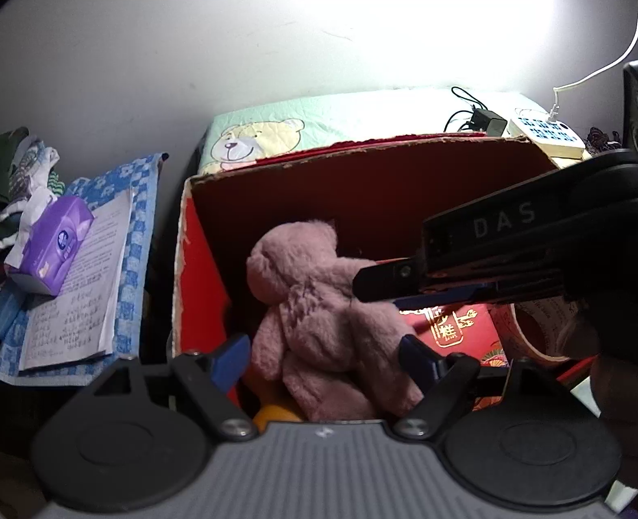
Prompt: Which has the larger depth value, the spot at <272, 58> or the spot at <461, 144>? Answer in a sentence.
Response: The spot at <272, 58> is the farther one.

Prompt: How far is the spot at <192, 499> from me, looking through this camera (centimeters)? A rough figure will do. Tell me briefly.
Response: Somewhere near 4 centimetres.

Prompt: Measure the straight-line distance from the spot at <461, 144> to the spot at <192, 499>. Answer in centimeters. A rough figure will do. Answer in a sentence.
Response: I get 25 centimetres.

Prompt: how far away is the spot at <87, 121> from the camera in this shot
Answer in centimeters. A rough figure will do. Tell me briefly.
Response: 44 centimetres from the camera.

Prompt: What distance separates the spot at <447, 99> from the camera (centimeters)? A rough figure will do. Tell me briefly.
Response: Somewhere near 52 centimetres.

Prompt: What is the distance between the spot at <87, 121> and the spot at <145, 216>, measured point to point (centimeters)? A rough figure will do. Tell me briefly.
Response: Just about 33 centimetres.

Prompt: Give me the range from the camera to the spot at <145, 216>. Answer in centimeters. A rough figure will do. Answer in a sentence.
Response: The spot at <145, 216> sits about 38 centimetres away.

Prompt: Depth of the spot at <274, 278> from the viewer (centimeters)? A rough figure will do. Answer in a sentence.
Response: It's roughly 18 centimetres from the lens.

